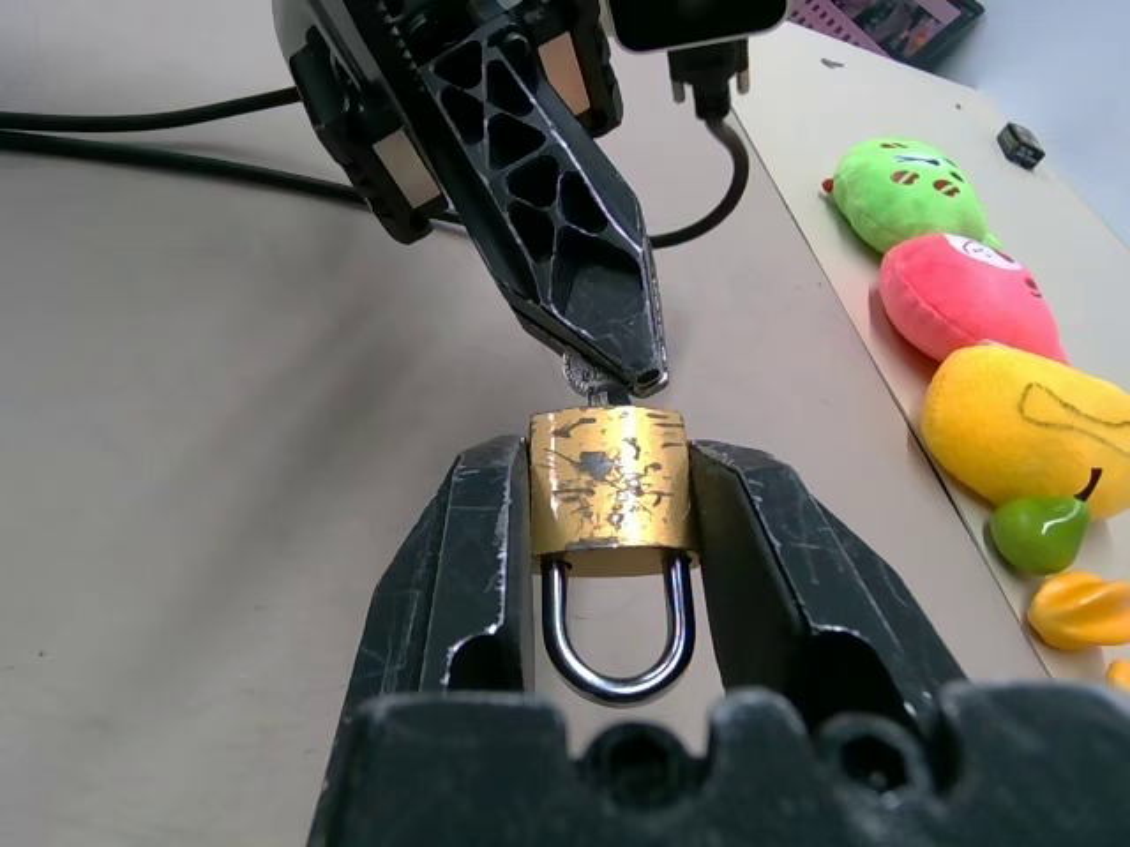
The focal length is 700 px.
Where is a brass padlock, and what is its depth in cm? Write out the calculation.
Position in the image: (610, 466)
Edges: (609, 408), (618, 704)
Apparent size = sqrt((618 - 609)**2 + (704 - 408)**2) = 296 px
Real size ~ 3.9 cm
Distance from the camera = focal length * real size / apparent size = 700 * 3.9 / 296 = 9.2 cm
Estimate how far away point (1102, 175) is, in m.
0.588
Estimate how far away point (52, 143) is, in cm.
23.1
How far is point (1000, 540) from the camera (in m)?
0.269
